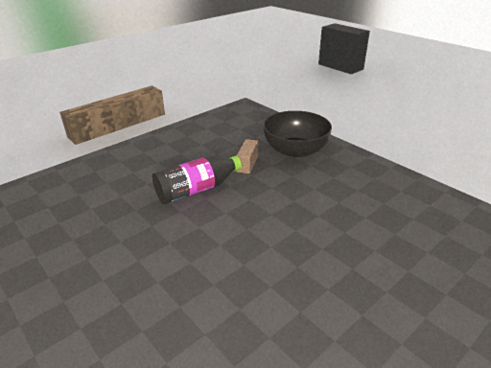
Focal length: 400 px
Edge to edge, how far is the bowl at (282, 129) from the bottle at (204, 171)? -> Roughly 3.7 inches.
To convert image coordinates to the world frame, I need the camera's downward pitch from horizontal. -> Roughly 35°.
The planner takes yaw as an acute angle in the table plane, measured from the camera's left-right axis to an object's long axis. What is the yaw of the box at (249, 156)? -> Roughly 75°.
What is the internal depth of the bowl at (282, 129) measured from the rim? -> Roughly 2.2 inches.
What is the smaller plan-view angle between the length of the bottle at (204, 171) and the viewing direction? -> Roughly 59°.
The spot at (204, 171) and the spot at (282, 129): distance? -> Roughly 11.1 inches.
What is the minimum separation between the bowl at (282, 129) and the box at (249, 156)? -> Roughly 0.8 inches.
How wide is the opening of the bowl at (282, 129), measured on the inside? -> Roughly 5.8 inches.
